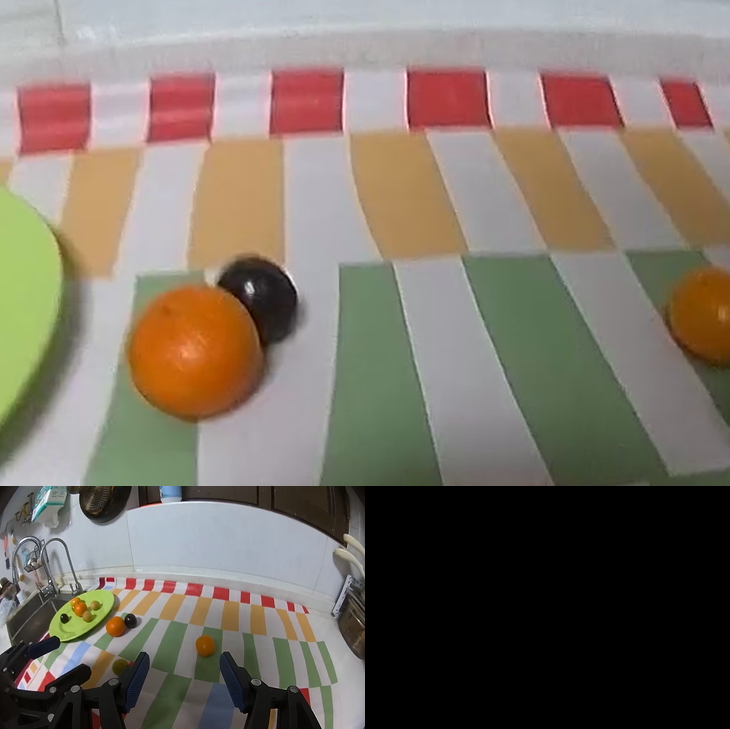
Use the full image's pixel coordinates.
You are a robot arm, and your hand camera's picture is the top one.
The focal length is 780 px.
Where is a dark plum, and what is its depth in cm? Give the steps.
Pixel: (257, 297)
Edge pixels: (235, 259), (292, 333)
Span in pixels = sqrt((292 - 235)^2 + (333 - 259)^2) = 93 px
Physical span: about 3.1 cm
Depth = focal length * physical span / span in pixels = 780 * 3.1 / 93 = 26.0 cm
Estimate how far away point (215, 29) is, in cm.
38.8
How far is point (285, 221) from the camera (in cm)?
32.3
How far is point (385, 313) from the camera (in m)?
0.278
